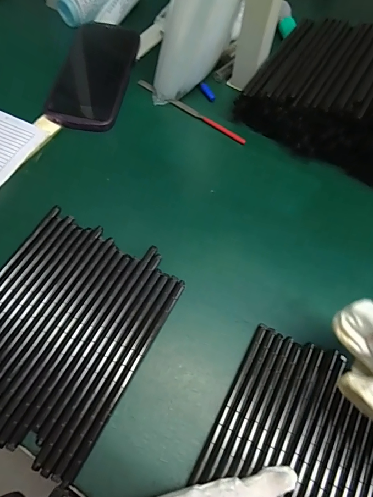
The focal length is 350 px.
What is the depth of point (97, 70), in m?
0.42
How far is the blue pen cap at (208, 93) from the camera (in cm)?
43.4
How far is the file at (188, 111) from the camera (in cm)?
42.2
